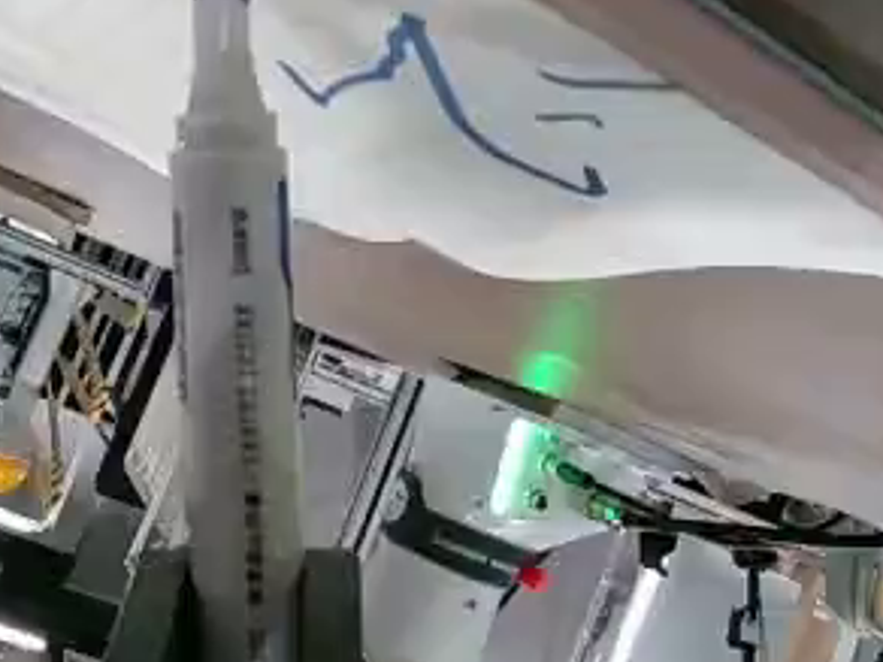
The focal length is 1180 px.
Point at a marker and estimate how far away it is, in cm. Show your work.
Location: (228, 164)
Opposite edges: (186, 417), (295, 413)
Apparent size = √((295 − 186)² + (417 − 413)²) = 109 px
Actual size ≈ 1.3 cm
Depth = focal length × actual size / apparent size = 1180 × 1.3 / 109 = 14.1 cm
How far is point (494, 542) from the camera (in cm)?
92.2
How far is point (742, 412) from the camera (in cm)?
45.0
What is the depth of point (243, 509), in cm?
13.7
